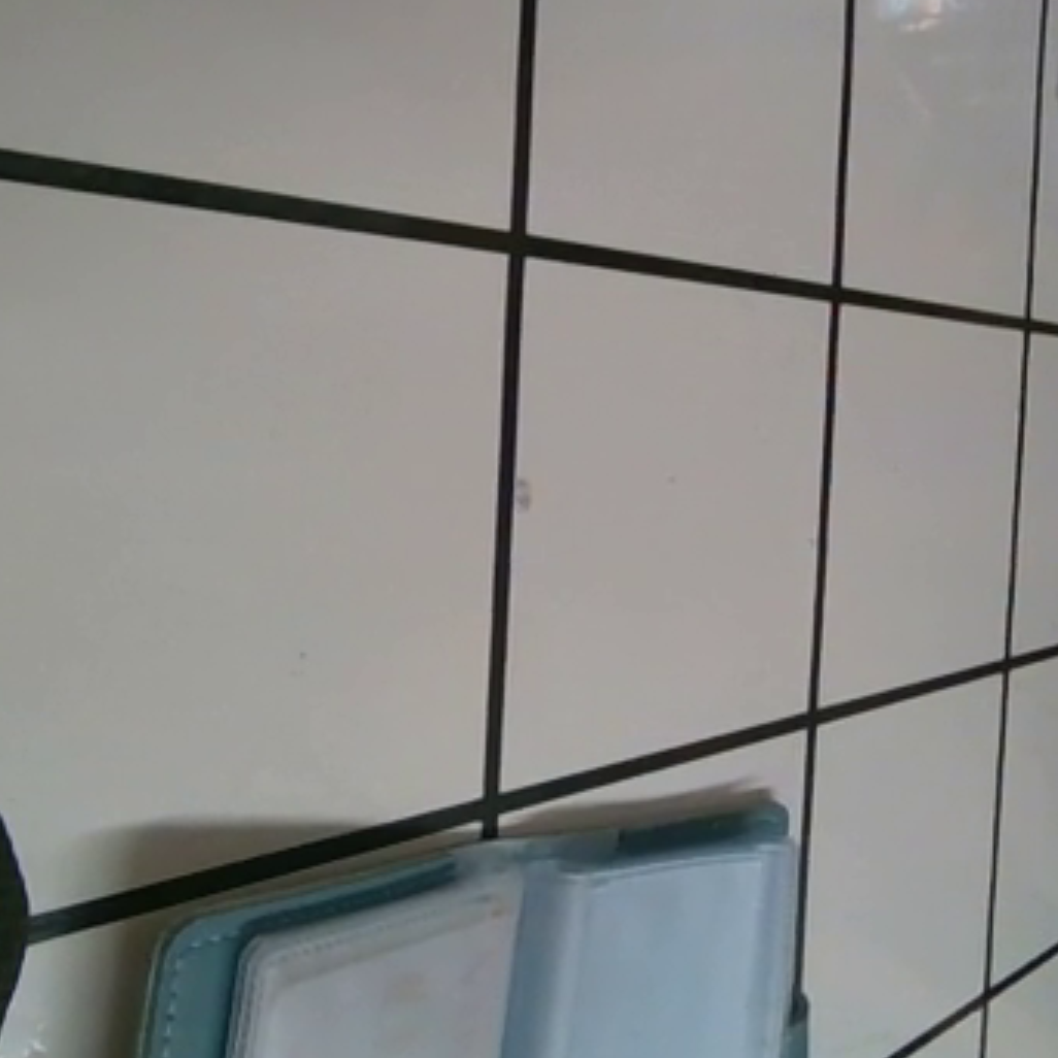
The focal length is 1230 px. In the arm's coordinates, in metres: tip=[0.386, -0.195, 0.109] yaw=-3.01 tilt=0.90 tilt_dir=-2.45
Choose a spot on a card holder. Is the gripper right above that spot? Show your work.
Card holder: pixel (505, 1003)
Going straight down, the gripper lands at: (59, 661)
Error right in the image ≈ 0.069 m
Error up in the image ≈ -0.068 m
Image right, in the arm's axes = (cos(yaw), sin(yaw)) = (cos(-3.01), sin(-3.01)) = (-0.991, -0.131)
Image up, in the arm's axes = (-sin(yaw), cos(yaw)) = (0.131, -0.991)
Move = error right × image right + error up × image up = 0.069 × (-0.991, -0.131) + (-0.068) × (0.131, -0.991) = (-0.077, 0.058) m
Target = tip + move = (0.386, -0.195) + (-0.077, 0.058) = (0.309, -0.137) m
Distance to move = √((-0.077)² + 0.058²) = 0.096 m
Lined up (within 0.02 m)? 0.096 ≥ 0.02, so no
